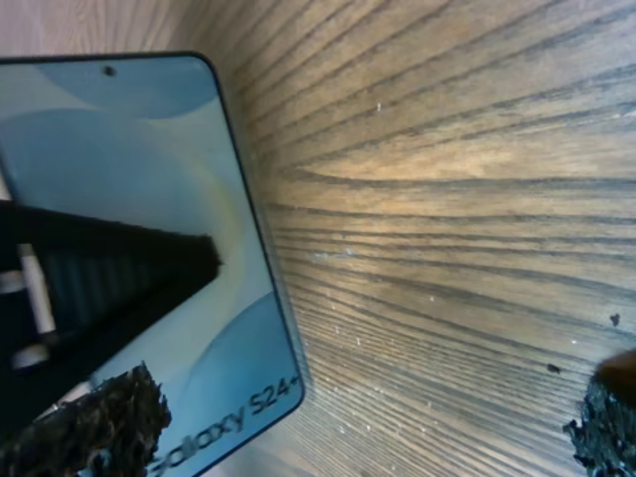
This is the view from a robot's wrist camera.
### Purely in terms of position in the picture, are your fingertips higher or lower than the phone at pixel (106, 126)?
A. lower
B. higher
A.

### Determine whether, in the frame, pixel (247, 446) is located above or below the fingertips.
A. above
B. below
B.

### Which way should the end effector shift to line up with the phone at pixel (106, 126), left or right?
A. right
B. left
B.

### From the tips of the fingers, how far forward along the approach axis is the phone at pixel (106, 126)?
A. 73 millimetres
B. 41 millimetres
A.

